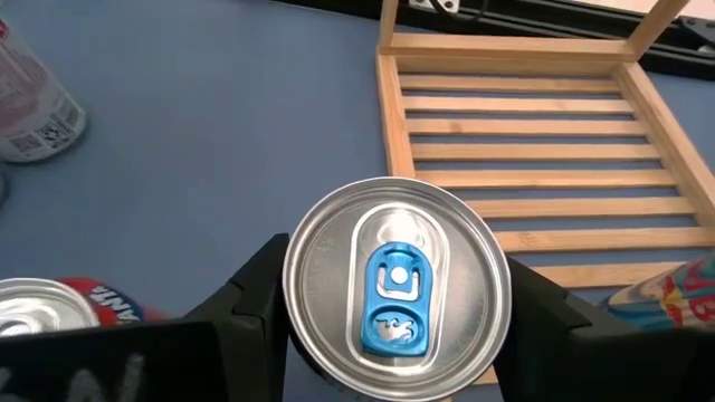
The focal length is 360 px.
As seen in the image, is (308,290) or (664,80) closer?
(308,290)

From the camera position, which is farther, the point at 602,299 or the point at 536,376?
the point at 602,299

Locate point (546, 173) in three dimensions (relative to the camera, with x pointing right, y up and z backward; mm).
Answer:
(145, 21, -286)

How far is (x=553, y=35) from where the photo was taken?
1.216 feet

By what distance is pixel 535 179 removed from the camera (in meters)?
0.283

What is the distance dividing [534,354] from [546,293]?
0.015m

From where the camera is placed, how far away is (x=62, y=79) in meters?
0.303

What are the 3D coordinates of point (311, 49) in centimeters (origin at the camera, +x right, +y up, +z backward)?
(-4.8, 14.3, -34.6)

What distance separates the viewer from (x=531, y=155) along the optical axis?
0.294 meters

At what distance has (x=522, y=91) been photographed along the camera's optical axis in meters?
0.337

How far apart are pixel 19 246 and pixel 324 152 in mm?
206

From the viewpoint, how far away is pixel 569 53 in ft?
1.092

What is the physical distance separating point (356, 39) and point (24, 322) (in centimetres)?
33.6

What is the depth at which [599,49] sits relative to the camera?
33.7 centimetres

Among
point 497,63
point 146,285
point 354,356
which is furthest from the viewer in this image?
point 497,63

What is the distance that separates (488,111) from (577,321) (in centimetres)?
27.4

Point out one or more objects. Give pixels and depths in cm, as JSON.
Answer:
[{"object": "shiny metal can", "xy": [393, 283], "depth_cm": 8.6}, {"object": "shelf", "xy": [536, 168], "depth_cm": 29.1}]

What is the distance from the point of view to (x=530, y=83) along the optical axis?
34.1 cm
